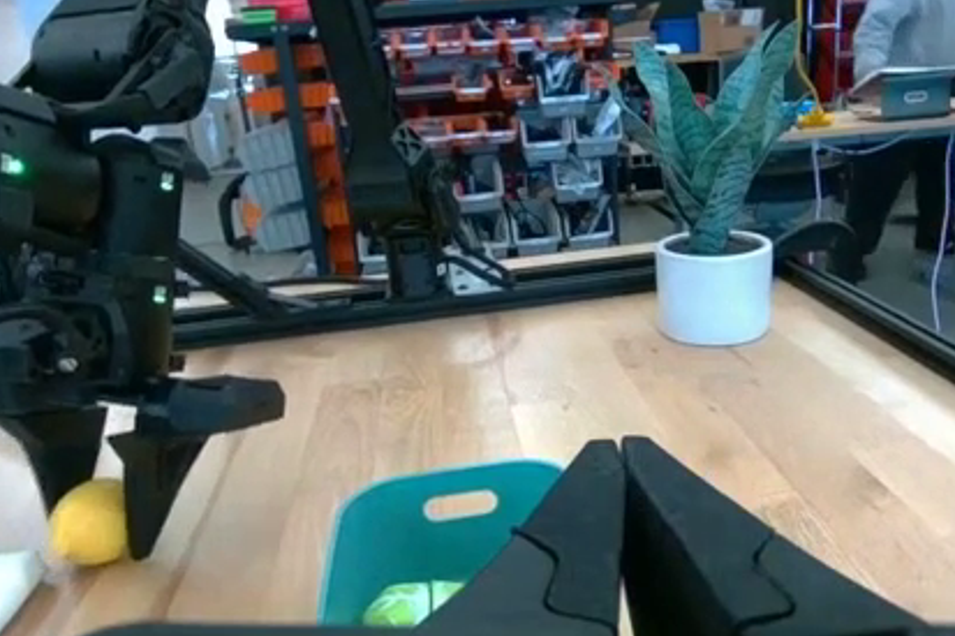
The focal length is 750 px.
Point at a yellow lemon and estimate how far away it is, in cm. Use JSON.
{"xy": [89, 514], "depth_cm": 35.6}
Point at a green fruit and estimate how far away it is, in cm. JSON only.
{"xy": [408, 602], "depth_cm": 31.1}
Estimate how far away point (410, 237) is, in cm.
67.8
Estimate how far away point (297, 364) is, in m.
0.601
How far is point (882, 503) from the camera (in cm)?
37.5
